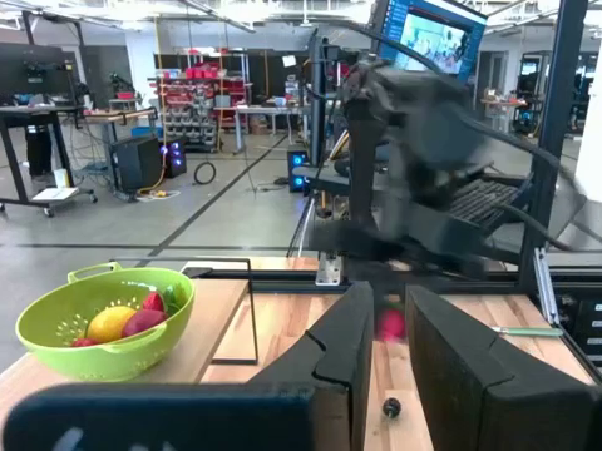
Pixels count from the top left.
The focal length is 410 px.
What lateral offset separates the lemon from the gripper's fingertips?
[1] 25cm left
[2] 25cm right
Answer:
[1] 25cm left
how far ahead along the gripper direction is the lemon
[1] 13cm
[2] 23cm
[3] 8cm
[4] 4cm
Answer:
[2] 23cm
